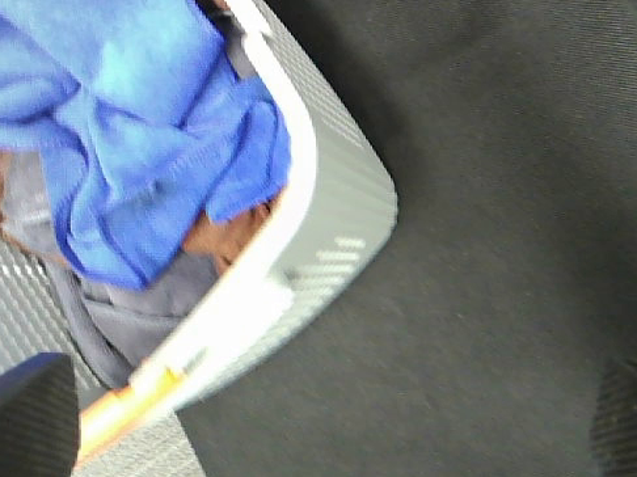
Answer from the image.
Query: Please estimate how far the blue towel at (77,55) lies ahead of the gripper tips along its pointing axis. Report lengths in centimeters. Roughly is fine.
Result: Around 35 centimeters
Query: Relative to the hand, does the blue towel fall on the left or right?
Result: Left
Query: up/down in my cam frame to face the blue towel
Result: Up
